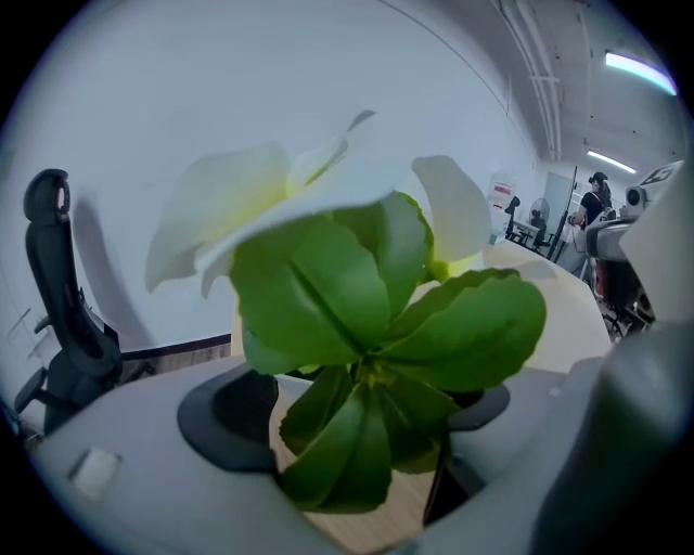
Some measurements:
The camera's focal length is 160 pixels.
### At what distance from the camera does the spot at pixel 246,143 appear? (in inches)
18.1in

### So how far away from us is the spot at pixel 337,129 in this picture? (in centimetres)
57.2cm

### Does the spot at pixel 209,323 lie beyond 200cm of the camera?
no

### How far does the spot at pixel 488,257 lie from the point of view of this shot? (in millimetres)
364mm

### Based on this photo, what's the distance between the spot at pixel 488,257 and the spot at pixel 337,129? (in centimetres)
75.5cm

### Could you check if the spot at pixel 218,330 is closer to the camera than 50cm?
no

